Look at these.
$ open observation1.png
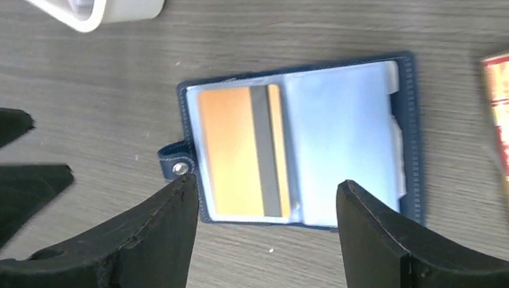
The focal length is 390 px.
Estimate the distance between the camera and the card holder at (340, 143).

21.9 cm

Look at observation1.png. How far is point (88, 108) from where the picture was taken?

32.1 cm

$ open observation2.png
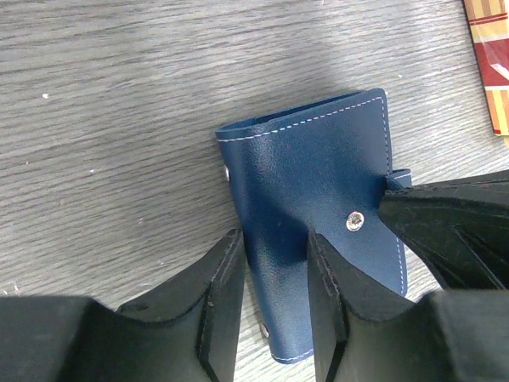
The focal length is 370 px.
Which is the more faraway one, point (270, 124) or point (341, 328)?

point (270, 124)

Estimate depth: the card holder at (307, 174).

14.0 cm

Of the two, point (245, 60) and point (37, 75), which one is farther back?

point (245, 60)

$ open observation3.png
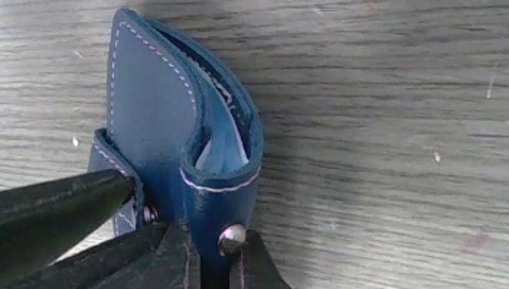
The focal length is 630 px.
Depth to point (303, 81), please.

14.8 cm

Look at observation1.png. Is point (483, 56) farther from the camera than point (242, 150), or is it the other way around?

point (242, 150)

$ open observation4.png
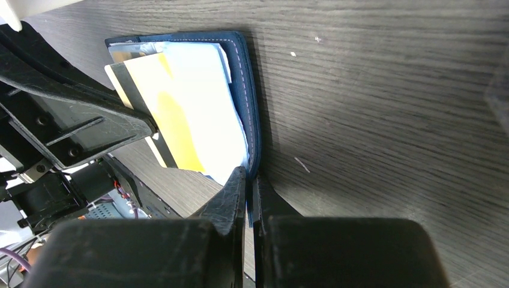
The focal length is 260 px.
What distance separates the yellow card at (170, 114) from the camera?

16.6 cm

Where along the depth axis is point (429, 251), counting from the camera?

3.3 cm

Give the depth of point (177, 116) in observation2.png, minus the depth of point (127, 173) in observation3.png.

-3.1 cm

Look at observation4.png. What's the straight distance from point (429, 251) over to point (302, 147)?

8.4 cm

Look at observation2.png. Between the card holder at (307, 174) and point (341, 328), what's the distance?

8.4 cm

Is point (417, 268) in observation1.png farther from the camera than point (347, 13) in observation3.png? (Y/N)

N

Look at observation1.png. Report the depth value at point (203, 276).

30.8 cm

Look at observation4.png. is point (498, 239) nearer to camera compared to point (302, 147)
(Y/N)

Y

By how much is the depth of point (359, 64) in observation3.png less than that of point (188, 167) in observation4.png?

5.2 cm

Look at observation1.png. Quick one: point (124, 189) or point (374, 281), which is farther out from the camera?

point (124, 189)

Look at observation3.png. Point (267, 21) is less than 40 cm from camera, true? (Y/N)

Y

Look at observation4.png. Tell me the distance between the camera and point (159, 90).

15.7 cm

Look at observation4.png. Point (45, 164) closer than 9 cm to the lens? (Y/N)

N

